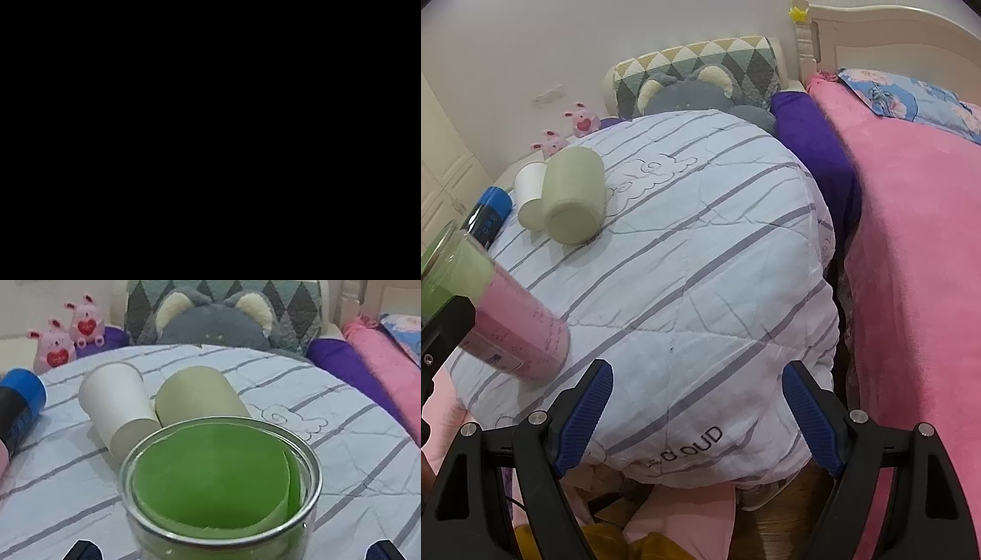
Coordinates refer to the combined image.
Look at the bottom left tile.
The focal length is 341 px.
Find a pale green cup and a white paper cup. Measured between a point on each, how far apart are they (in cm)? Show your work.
Pale green cup: at (201, 401), depth: about 27.5 cm
White paper cup: at (118, 412), depth: about 28.8 cm
Difference in the image plane: about 7.5 cm
Depth difference = 28.8 - 27.5 = 1.3 cm
Distance = sqrt(difference in the image plane^2 + depth difference^2) = sqrt(7.5^2 + 1.3^2) = 7.6 cm
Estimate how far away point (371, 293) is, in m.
1.155
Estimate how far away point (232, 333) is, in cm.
95.9
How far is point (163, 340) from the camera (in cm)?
98.4
